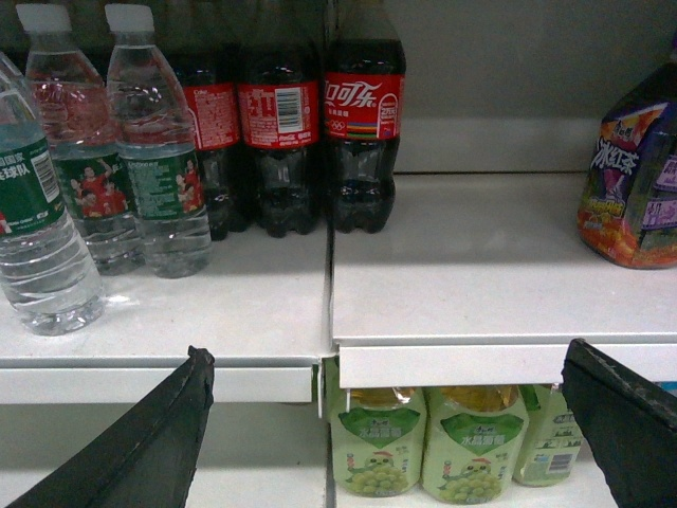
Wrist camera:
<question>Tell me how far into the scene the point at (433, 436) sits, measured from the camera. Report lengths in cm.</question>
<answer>44.1 centimetres</answer>
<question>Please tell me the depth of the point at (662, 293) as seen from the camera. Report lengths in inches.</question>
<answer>14.4 inches</answer>
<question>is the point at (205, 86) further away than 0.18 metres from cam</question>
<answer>yes</answer>
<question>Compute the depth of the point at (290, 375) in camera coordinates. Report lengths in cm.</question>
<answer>31.6 centimetres</answer>
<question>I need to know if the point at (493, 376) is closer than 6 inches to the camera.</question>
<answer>no</answer>
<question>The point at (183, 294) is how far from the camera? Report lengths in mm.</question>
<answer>379 millimetres</answer>
